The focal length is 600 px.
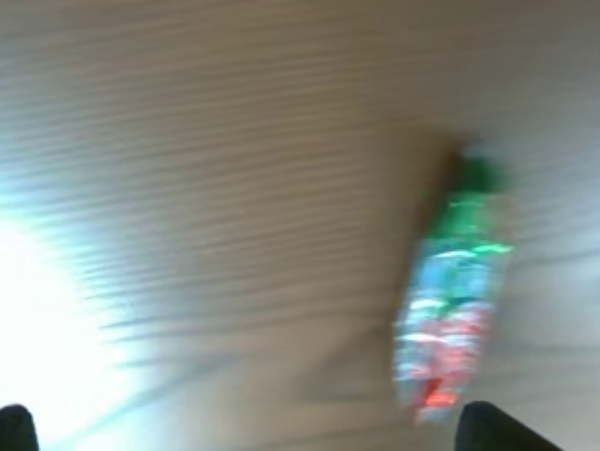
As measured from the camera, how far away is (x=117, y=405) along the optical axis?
0.274 meters

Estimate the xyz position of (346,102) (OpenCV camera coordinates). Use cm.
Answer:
(1.8, -5.0, 24.7)

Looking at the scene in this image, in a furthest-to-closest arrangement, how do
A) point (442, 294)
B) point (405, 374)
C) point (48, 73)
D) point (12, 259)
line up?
point (405, 374) → point (442, 294) → point (12, 259) → point (48, 73)

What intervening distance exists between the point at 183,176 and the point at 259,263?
0.054m

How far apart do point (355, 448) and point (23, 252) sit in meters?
0.212

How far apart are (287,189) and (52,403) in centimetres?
14.4

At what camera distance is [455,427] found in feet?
1.176

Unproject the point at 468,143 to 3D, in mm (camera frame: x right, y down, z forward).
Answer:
(73, -36, 275)

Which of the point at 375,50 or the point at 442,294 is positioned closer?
the point at 375,50

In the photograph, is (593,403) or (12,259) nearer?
(12,259)

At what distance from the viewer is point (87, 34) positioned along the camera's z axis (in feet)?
0.666

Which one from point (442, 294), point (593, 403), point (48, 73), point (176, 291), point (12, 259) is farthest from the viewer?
point (593, 403)

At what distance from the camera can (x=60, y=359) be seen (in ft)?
0.832

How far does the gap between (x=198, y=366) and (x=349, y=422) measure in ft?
0.321

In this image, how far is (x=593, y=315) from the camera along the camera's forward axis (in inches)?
13.89

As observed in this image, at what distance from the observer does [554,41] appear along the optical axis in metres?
0.267

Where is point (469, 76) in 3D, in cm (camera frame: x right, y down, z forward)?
(7.0, -6.2, 26.1)

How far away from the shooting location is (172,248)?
24.9 centimetres

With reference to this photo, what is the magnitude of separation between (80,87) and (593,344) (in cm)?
31.6

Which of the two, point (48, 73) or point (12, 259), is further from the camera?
point (12, 259)

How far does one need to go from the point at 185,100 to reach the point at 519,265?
0.193 m

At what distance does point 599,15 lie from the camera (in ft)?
0.883

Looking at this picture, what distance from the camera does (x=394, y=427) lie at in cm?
34.2
